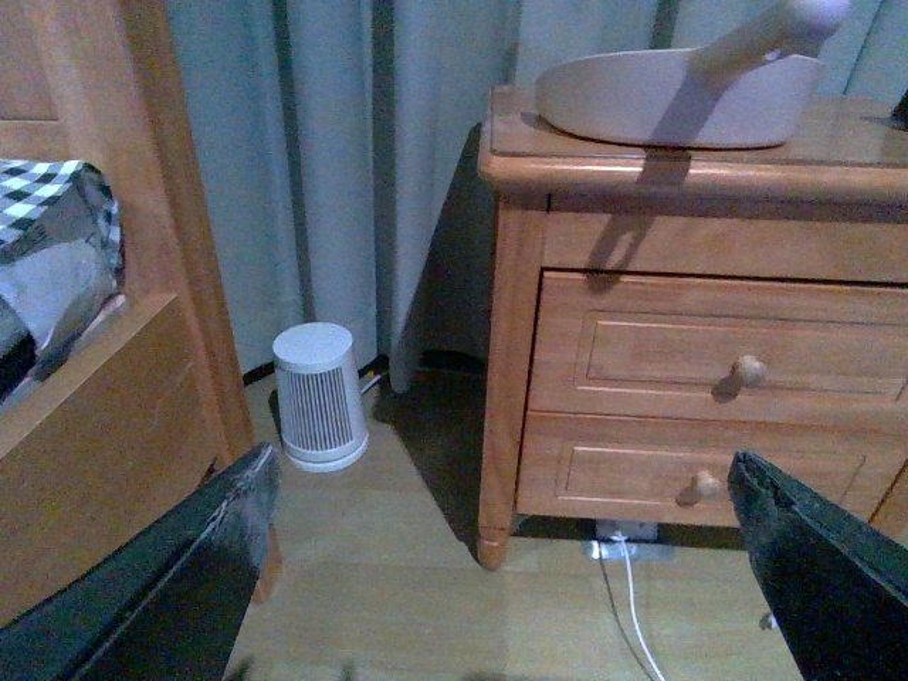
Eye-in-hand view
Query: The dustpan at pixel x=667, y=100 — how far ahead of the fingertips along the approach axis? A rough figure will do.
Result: About 13 inches along the axis.
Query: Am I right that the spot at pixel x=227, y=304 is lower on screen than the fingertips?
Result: No.
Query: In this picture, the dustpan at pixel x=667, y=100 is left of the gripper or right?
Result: Right.
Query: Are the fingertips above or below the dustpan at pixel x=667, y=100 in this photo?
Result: In the photo, the fingertips are below the dustpan at pixel x=667, y=100.
